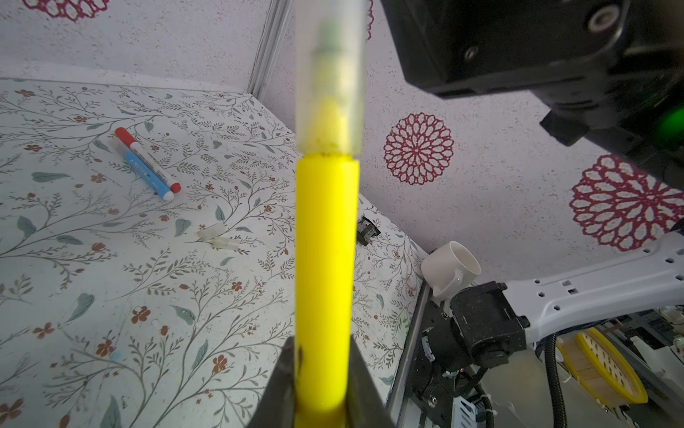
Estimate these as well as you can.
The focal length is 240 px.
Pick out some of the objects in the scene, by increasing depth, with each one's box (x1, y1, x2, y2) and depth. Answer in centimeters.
1. blue marker: [110, 136, 174, 201], 36.2 cm
2. white mug: [421, 241, 481, 300], 48.5 cm
3. black plastic part: [357, 216, 380, 246], 52.2 cm

